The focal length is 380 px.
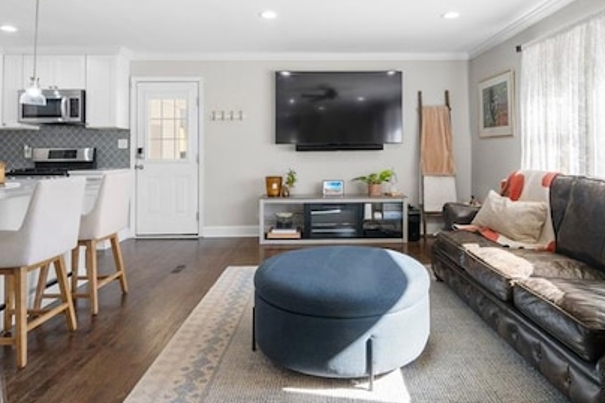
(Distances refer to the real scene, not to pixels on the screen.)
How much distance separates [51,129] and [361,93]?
4.02 metres

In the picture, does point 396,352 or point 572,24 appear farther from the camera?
point 572,24

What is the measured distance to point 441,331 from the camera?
2336 millimetres

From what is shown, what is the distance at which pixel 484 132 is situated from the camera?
440 cm

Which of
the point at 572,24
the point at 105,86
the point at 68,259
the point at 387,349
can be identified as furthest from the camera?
the point at 105,86

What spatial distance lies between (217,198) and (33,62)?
2791mm

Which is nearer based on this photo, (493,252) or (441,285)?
(493,252)

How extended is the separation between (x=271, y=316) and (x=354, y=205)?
2.88 meters

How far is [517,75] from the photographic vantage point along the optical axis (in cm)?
370

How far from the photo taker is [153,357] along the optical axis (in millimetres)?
2192

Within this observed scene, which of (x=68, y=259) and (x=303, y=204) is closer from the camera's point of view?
(x=68, y=259)

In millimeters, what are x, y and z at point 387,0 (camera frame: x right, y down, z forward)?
(743, -1751, 3091)

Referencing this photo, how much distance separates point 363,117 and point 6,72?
14.6 feet

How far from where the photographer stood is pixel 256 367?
2031 millimetres

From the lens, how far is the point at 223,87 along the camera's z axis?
16.1ft

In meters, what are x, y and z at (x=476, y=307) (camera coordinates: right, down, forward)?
(1.10, 0.66, 2.35)

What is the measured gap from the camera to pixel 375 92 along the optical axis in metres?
4.72

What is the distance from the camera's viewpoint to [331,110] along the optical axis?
187 inches

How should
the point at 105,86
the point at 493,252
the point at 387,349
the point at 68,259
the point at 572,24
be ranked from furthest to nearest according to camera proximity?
the point at 105,86, the point at 68,259, the point at 572,24, the point at 493,252, the point at 387,349

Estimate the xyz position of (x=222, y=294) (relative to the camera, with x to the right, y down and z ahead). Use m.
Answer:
(-0.61, 0.71, 3.08)

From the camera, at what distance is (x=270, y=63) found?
485 cm

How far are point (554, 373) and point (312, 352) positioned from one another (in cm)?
105

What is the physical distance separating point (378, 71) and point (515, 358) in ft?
12.3
